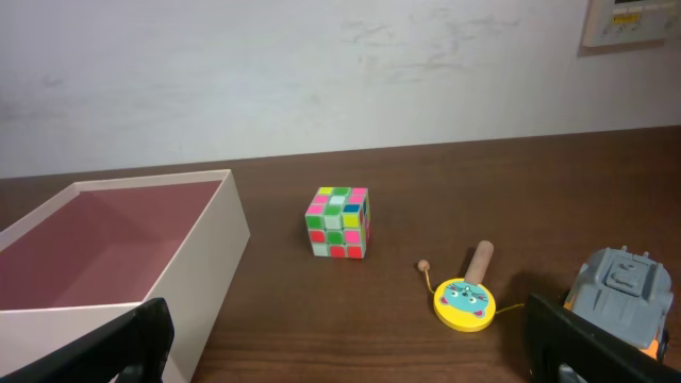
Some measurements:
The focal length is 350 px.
**Question:** On which side, left or right, of the fingers is the beige cylinder?
**Answer:** Right

**Question:** What's the along-axis gap between the gripper tips and the cube @ <336, 214>? [inches] Write numbers in words.
**Answer:** Nine inches

**Question:** gripper pushed 10 inches where it points... still short of the beige cylinder? (Y/N)
**Answer:** N

